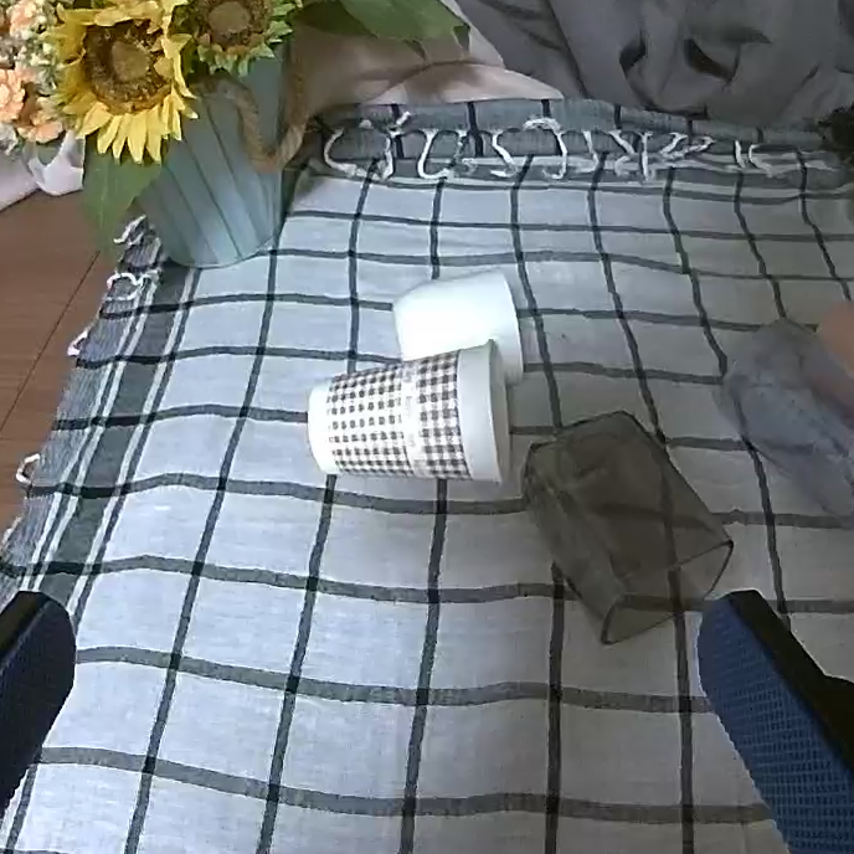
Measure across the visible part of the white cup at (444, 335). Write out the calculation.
True span ≈ 6.6 cm
Endpoints: (397, 343), (518, 324)
Apparent span = sqrt((518 - 397)^2 + (343 - 324)^2) = 122 px
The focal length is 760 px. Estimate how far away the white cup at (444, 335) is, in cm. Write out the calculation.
Distance from the camera = focal length * true span / apparent span = 760 * 6.6 / 122 = 41.1 cm
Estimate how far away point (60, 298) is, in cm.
55.5
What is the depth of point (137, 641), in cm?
34.5
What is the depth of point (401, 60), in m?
0.59
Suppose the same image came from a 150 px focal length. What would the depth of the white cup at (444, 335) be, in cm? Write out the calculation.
Distance from the camera = focal length * true span / apparent span = 150 * 6.6 / 122 = 8.1 cm
